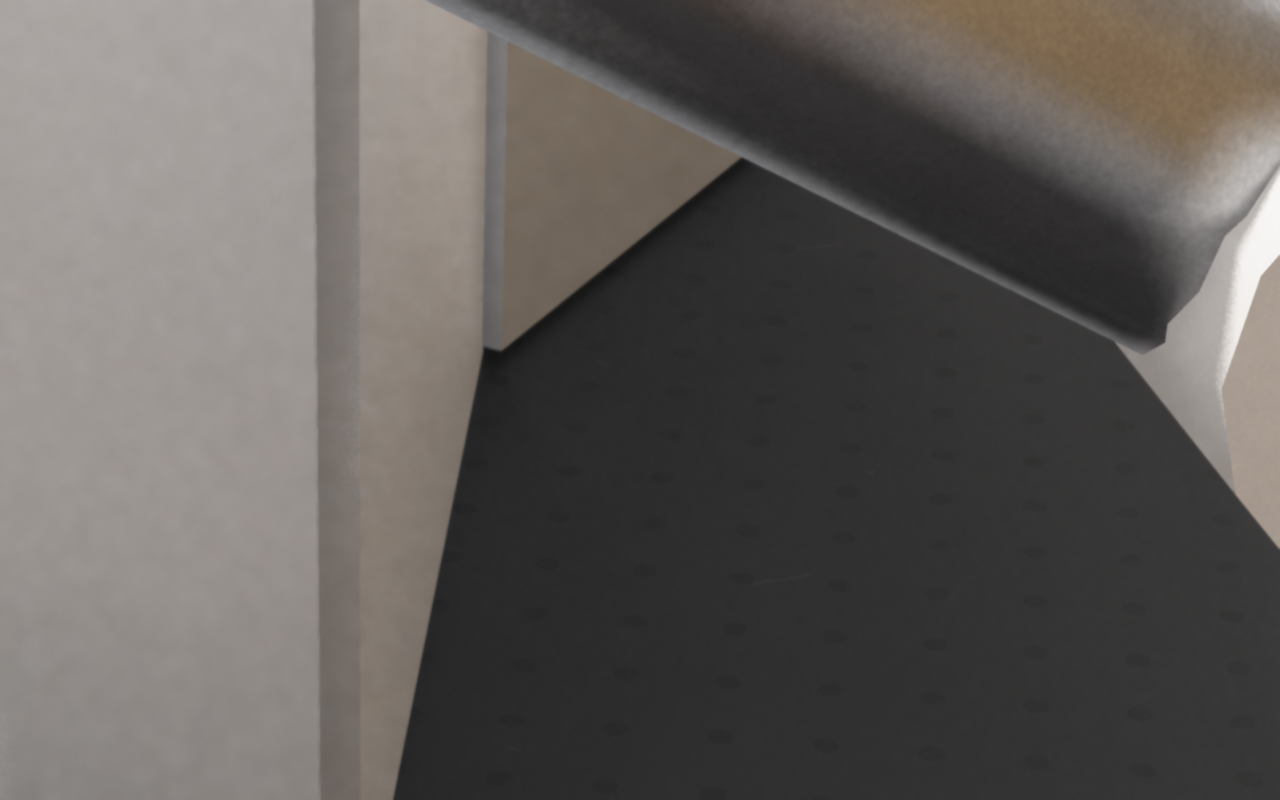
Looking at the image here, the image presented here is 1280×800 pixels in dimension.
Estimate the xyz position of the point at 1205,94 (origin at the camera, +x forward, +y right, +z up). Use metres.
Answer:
(0.495, 0.077, 0.042)

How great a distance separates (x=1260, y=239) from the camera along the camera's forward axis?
19.55 inches

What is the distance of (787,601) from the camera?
2.809 ft

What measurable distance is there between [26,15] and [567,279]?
0.37 metres

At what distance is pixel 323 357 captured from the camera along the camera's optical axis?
664mm

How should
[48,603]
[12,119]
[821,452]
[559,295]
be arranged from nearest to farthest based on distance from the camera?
1. [12,119]
2. [48,603]
3. [821,452]
4. [559,295]

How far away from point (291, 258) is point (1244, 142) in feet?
0.69

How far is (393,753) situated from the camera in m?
0.77

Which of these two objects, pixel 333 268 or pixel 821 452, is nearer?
pixel 333 268

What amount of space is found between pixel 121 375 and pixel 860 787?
0.21 metres

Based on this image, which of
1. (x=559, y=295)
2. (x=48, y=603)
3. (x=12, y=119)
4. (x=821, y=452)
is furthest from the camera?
(x=559, y=295)

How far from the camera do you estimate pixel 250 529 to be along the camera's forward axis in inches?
26.66

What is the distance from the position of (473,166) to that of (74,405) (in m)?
0.25

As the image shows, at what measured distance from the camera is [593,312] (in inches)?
38.95

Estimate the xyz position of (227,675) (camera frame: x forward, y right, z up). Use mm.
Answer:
(692, -79, -53)

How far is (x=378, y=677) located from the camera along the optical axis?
2.398ft

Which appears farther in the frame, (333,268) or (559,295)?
(559,295)

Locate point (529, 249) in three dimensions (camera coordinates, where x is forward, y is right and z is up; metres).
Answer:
(0.961, -0.029, 0.040)

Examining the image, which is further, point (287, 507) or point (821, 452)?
point (821, 452)

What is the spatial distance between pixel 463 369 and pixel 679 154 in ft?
0.51

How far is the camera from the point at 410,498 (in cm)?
77.9

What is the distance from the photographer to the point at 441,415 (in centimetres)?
84.7

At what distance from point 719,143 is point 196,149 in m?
0.17
